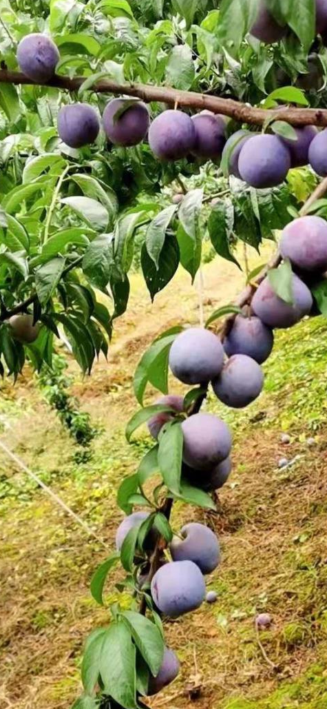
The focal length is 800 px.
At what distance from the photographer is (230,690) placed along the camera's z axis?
2.70 m

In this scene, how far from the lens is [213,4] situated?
133 centimetres

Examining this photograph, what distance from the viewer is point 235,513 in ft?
12.9

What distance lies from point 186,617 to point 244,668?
0.51 m

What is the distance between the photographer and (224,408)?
5445 mm

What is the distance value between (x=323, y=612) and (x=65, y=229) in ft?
6.40

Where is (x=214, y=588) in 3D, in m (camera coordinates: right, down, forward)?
(0.22, 1.00, 3.37)

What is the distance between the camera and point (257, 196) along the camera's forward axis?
129 centimetres

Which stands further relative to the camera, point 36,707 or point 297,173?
point 36,707

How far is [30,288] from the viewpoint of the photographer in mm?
1670

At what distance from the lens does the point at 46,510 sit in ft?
16.9

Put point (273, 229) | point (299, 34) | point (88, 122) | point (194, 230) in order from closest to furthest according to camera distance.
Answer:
point (299, 34)
point (194, 230)
point (88, 122)
point (273, 229)

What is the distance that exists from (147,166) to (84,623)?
2435 millimetres

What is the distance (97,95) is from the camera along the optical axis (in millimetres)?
1254

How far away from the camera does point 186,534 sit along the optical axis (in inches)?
30.6

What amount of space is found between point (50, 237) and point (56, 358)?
516 cm

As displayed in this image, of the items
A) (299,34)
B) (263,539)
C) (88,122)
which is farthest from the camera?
(263,539)

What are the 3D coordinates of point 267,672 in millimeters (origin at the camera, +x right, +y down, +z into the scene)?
(362, 1106, 2702)

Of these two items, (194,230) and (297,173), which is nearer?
(194,230)

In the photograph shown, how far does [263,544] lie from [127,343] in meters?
4.75

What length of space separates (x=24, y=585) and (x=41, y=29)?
2.75 meters

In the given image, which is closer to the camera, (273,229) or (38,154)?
(273,229)

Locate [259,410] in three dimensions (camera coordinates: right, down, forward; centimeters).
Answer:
(61, 36, 511)
